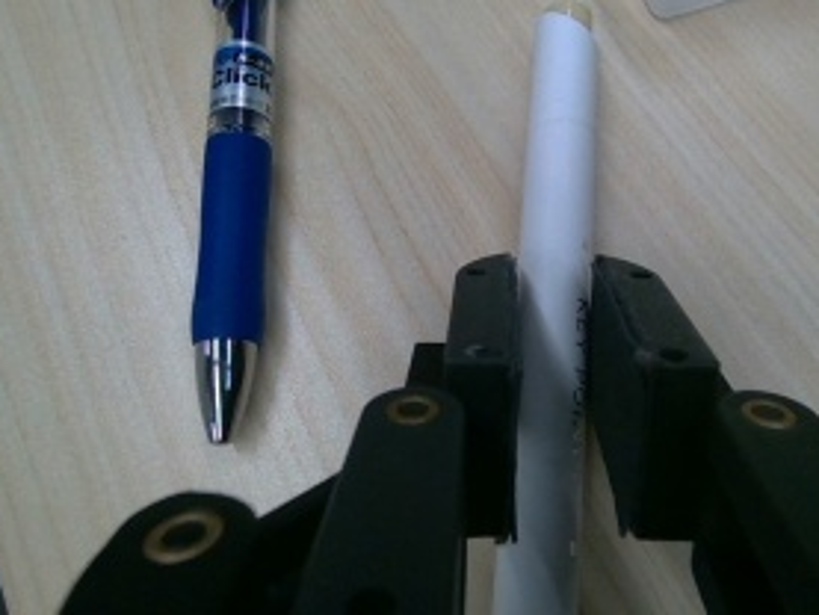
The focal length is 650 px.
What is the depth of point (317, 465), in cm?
10.8
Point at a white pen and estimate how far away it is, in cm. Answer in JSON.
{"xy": [536, 575], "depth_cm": 7.8}
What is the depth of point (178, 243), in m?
0.12
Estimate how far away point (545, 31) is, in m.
0.12
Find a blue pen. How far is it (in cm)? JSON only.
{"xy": [229, 303], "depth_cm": 10.9}
